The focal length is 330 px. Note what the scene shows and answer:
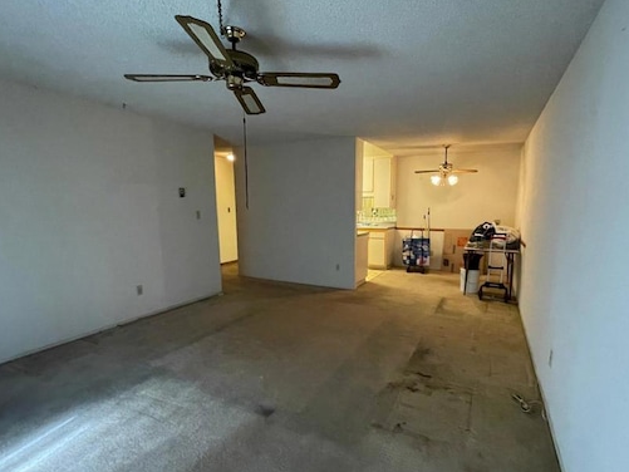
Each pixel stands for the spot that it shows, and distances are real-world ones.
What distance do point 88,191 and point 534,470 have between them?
4368 mm

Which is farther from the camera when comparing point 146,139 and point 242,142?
point 242,142

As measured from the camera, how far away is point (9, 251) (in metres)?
3.11

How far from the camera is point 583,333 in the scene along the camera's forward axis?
1478 millimetres

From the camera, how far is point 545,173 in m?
2.97

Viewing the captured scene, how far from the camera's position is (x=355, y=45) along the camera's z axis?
7.22 feet

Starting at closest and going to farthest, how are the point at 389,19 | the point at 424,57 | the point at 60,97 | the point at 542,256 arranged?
the point at 389,19 < the point at 424,57 < the point at 542,256 < the point at 60,97

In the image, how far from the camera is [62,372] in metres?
2.83

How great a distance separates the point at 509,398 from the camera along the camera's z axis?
2.20m

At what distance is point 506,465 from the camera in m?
1.62

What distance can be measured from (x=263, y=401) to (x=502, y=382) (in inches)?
72.4

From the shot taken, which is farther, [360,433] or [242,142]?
[242,142]

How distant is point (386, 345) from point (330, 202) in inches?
111

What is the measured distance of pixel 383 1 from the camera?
1733 millimetres

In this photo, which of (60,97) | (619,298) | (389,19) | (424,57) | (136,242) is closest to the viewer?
(619,298)

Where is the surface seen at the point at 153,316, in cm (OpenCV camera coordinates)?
(-196, 102, 421)

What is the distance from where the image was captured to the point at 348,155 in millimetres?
5187

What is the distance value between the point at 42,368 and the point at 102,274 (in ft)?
3.65

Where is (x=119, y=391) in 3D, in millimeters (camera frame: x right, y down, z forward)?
(-1434, 1165, 2515)

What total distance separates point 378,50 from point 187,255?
3664 millimetres

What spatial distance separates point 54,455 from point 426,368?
251 centimetres

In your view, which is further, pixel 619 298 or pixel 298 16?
pixel 298 16

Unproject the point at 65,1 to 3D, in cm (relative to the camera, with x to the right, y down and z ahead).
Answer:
(-126, -119, 188)
